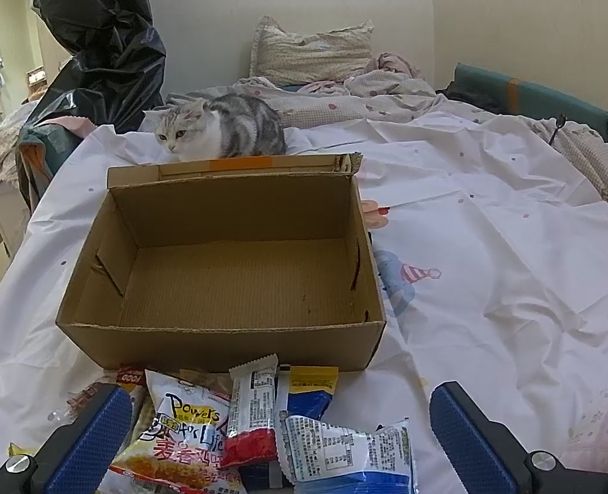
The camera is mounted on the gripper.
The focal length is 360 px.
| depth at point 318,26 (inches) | 61 |
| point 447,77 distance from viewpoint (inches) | 65 |
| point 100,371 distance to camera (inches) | 13 |
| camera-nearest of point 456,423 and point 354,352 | point 456,423 |
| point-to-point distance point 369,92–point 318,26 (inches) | 25 |
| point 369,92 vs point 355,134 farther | point 369,92 |
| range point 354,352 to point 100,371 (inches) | 10 |
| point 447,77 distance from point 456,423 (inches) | 77 |
